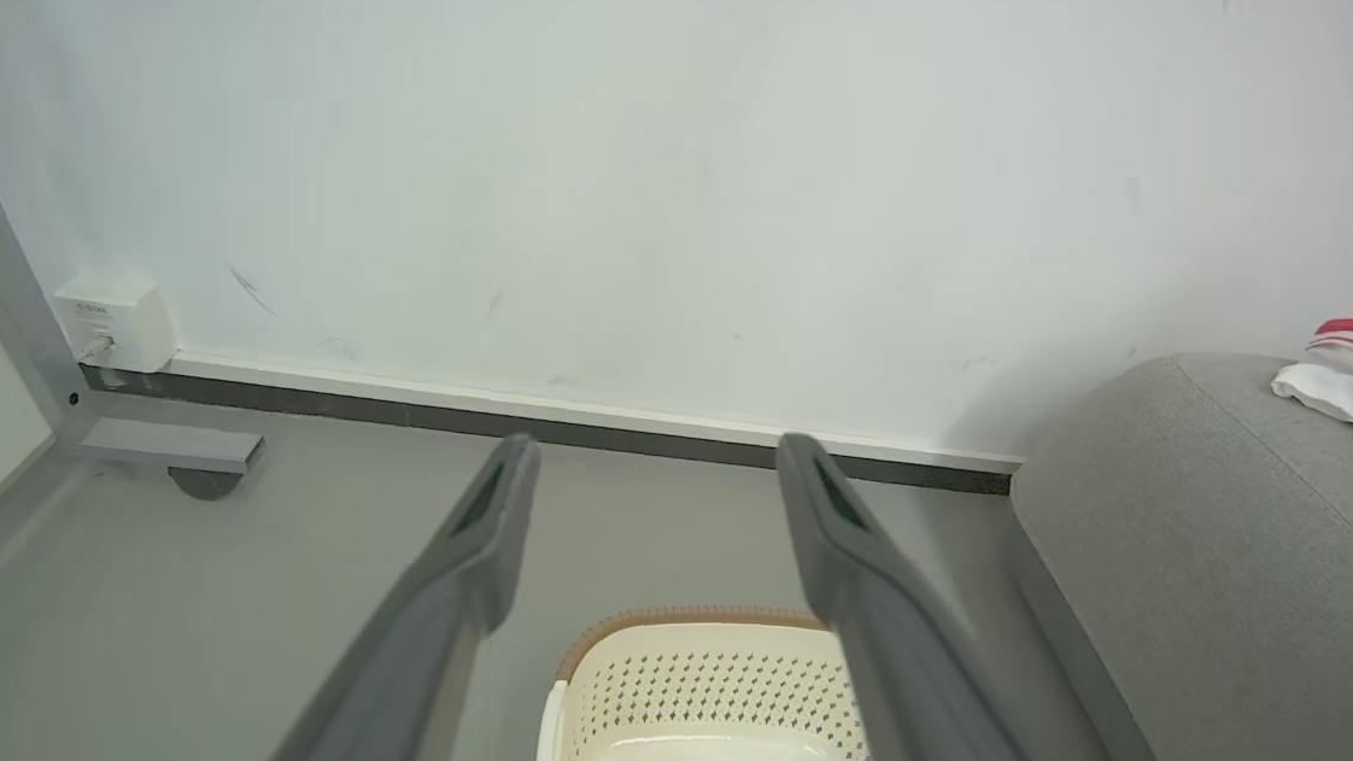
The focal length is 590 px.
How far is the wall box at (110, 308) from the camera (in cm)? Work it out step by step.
True size ~ 11.1 cm
Edges: (96, 273), (137, 371)
Apparent size = sqrt((137 - 96)**2 + (371 - 273)**2) = 106 px
Distance = focal length * true size / apparent size = 590 * 11.1 / 106 = 61.8 cm
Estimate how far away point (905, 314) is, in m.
0.666
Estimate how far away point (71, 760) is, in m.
0.427
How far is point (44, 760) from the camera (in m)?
0.423
